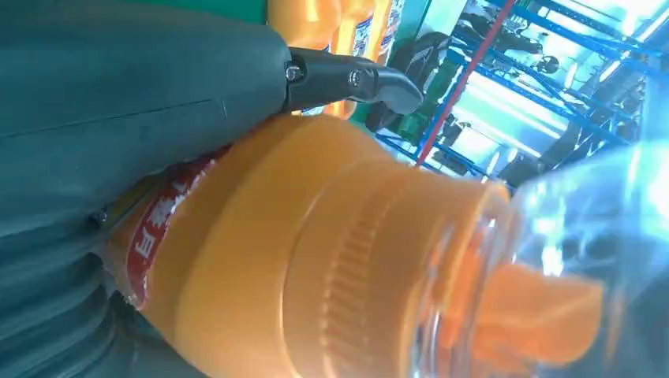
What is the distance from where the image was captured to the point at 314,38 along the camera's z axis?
340mm

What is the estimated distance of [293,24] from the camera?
32.4cm
